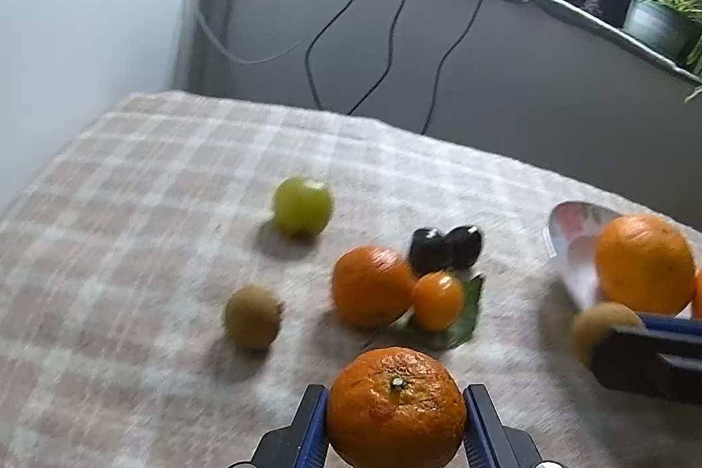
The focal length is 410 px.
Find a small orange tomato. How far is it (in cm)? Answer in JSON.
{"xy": [439, 291], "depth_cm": 18.5}
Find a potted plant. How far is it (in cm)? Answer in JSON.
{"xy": [668, 15], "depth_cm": 49.9}
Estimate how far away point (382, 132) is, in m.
0.343
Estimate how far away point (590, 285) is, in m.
0.249
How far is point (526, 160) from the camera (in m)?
0.677
